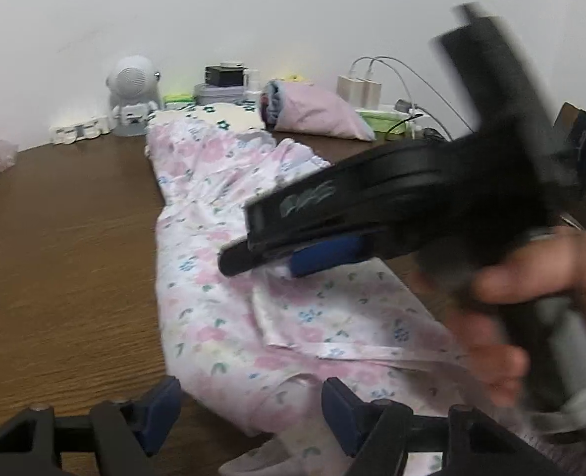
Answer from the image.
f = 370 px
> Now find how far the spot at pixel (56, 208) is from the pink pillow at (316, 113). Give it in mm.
Best guess: 392 millimetres.
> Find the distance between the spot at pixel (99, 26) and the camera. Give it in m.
Close to 0.472 metres.
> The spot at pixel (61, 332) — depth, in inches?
The depth is 8.1 inches.
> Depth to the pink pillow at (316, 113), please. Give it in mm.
I'd estimate 548 millimetres.
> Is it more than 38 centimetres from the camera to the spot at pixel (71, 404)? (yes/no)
no
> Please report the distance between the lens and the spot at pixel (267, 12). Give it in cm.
58.1 centimetres from the camera.
